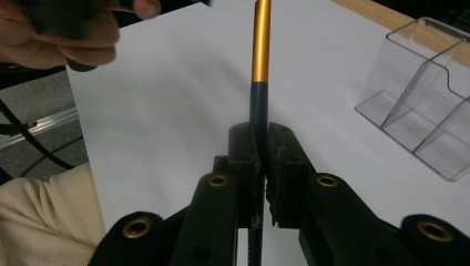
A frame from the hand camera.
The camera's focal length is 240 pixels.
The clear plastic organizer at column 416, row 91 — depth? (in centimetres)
22.6cm
